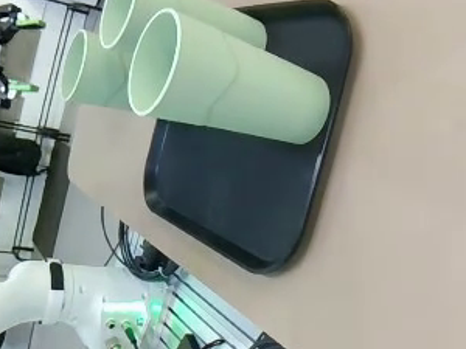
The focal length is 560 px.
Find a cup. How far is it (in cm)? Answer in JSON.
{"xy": [196, 75], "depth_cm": 39.6}
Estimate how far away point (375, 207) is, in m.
0.41
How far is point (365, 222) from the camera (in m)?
0.42
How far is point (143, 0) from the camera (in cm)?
47.7
